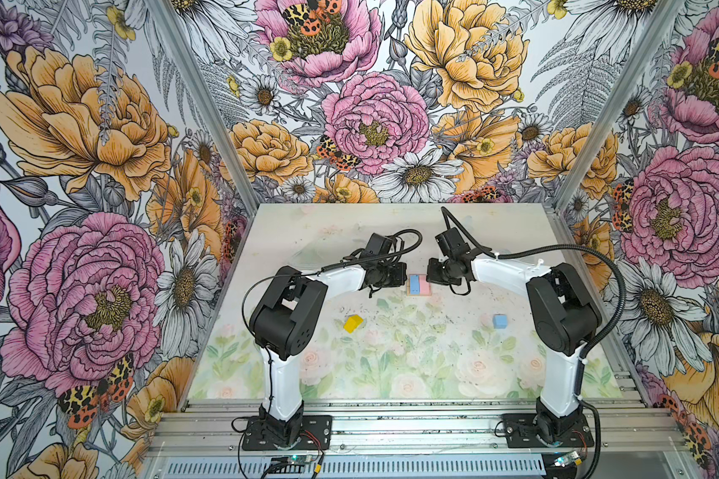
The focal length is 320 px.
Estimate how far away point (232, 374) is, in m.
0.838
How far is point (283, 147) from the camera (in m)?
1.069
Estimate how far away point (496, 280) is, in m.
0.668
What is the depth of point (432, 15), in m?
0.796
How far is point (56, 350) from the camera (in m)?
0.533
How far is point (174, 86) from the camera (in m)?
0.818
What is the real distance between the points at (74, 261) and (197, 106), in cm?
53.6
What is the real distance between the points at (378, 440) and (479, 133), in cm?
91.6
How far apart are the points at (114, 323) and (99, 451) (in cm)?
23.8
